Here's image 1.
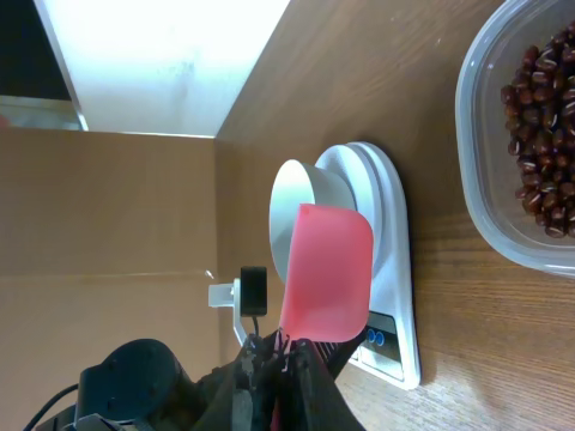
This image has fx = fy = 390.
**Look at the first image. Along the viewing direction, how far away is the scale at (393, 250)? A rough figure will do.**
32 centimeters

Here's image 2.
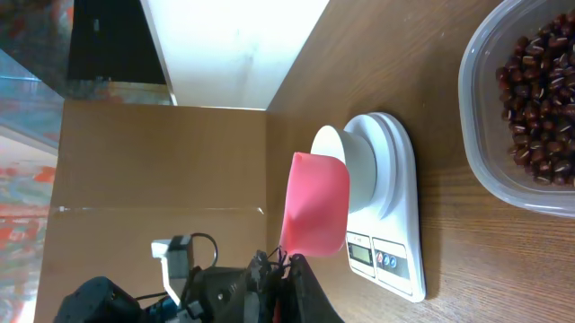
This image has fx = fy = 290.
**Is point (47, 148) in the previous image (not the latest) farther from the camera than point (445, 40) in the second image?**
yes

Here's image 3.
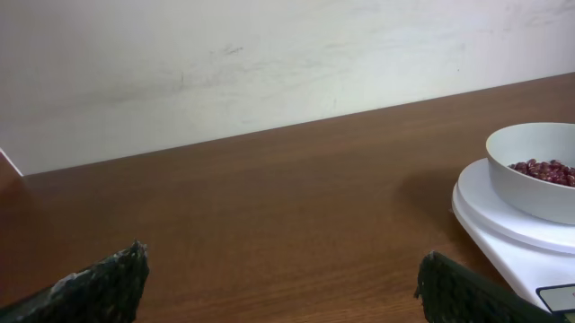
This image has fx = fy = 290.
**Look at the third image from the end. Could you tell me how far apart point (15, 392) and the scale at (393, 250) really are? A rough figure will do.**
105 centimeters

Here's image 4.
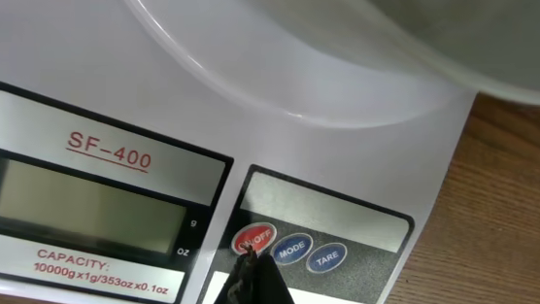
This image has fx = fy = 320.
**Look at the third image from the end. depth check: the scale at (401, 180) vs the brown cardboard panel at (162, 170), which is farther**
the brown cardboard panel

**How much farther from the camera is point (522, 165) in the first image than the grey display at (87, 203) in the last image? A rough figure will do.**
9 centimeters

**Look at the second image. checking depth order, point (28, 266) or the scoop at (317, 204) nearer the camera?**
the scoop at (317, 204)

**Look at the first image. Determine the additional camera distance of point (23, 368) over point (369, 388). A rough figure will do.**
56 centimeters

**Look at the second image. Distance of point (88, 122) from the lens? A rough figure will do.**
109 centimeters

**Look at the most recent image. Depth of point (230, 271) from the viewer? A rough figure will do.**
11 centimeters

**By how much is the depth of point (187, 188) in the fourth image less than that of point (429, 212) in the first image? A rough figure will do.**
22 centimeters

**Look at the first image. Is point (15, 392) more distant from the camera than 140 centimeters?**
no

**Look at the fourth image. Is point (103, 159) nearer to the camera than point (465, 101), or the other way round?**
point (103, 159)

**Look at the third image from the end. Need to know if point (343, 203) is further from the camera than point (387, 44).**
no

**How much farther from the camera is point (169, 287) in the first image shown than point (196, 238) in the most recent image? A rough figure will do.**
100 centimeters

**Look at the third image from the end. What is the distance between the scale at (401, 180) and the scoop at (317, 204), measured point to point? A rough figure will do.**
24 centimeters

